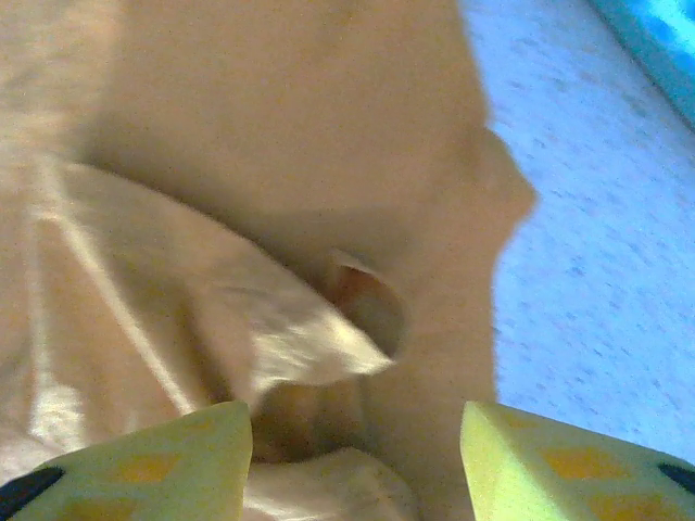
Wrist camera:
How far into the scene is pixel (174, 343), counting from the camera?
Approx. 6.3 in.

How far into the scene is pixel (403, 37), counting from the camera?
Approx. 6.6 in.

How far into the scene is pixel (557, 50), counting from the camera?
Approx. 6.6 in.

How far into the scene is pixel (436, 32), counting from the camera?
Approx. 6.6 in.

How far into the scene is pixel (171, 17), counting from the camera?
Approx. 6.6 in.

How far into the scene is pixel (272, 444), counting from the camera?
Approx. 7.0 in.

